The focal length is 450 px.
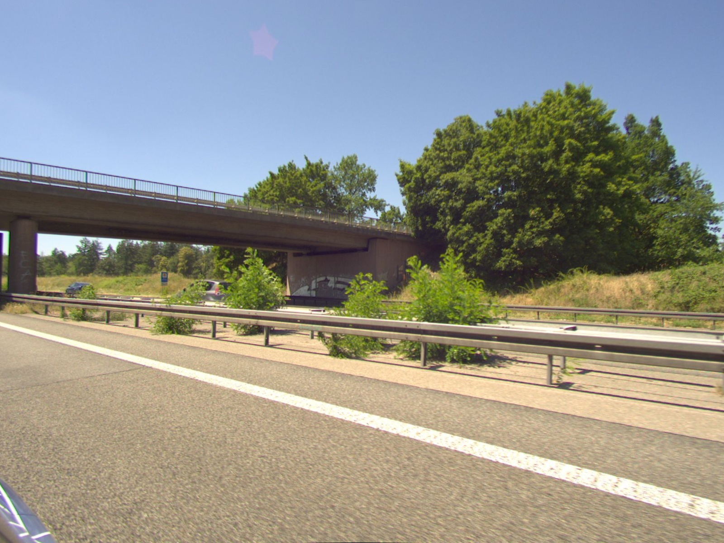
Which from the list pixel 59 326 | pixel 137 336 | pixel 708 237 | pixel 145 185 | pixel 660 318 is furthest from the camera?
pixel 708 237

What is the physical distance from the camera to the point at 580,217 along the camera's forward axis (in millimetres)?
34410

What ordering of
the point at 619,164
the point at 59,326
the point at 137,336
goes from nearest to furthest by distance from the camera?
the point at 137,336
the point at 59,326
the point at 619,164

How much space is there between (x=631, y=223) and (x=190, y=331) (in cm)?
3491

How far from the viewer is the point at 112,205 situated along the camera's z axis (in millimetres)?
25687

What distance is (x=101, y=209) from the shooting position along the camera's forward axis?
26357 millimetres

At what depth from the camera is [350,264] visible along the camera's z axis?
4265 centimetres

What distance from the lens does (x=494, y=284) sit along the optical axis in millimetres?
33678

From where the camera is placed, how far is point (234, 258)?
5701 cm

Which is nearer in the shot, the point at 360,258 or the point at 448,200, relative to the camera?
the point at 448,200

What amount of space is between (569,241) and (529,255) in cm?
280

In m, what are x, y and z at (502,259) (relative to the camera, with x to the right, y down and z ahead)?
(9.63, -0.83, 30.90)

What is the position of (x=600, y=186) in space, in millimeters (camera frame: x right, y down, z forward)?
(17257, -5983, 32668)

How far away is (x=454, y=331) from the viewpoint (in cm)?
679

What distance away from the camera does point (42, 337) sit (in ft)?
37.6

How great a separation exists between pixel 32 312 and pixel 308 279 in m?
28.3

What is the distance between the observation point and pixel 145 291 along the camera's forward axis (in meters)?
64.0

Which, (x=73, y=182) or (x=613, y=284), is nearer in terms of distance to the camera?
(x=73, y=182)

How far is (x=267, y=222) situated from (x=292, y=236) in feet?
11.4

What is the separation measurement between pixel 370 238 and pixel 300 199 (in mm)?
15649

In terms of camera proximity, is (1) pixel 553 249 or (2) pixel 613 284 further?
(1) pixel 553 249

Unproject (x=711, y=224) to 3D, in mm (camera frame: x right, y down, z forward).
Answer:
(31043, -4063, 40012)

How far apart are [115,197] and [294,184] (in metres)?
28.2
